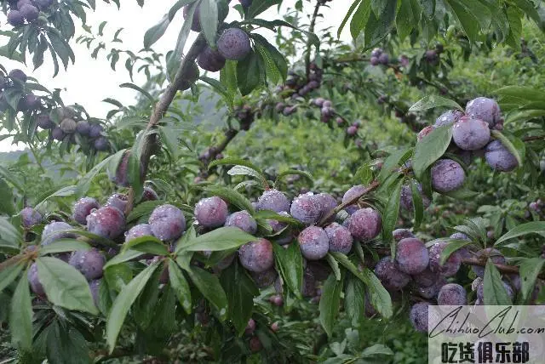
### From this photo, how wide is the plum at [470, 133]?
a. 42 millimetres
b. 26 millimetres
a

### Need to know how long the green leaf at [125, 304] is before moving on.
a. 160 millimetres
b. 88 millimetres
b

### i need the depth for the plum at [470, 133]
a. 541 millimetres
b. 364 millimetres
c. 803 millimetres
c

